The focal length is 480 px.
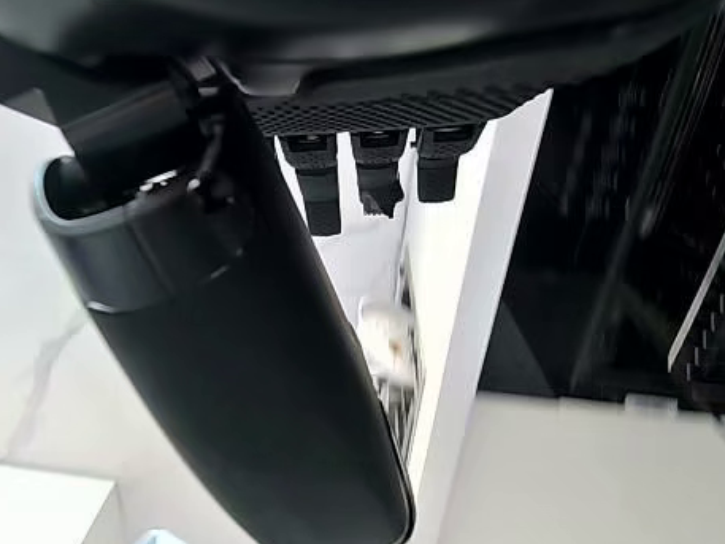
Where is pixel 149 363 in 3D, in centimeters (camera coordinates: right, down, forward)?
(-3.0, 1.3, 6.6)

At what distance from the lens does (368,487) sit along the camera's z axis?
0.314 feet

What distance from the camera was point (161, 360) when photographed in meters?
0.066

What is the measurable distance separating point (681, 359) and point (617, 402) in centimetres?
8.0

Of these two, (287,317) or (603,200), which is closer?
(287,317)

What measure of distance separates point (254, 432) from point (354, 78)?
54 mm

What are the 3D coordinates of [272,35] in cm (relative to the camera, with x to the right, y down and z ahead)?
(-0.9, -2.5, 4.8)

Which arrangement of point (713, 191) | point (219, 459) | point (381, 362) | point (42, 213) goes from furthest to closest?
point (381, 362) → point (713, 191) → point (219, 459) → point (42, 213)

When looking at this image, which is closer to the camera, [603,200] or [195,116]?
[195,116]

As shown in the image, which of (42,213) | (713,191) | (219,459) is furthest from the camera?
(713,191)

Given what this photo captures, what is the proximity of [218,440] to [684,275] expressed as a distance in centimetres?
56.7

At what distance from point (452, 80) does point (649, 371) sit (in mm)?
612

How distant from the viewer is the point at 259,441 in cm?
7.7

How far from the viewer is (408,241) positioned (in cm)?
84.5

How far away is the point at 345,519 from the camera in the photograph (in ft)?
0.317

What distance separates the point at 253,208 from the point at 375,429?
51 millimetres

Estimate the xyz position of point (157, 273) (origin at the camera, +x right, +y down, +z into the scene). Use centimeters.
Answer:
(-2.6, 0.0, 5.9)

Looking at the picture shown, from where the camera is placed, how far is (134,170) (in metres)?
0.057

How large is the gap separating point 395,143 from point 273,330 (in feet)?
0.288

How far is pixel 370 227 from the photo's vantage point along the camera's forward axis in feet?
3.337

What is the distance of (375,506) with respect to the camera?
0.100 m

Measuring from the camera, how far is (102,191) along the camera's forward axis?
0.189ft

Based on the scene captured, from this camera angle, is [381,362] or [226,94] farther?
[381,362]
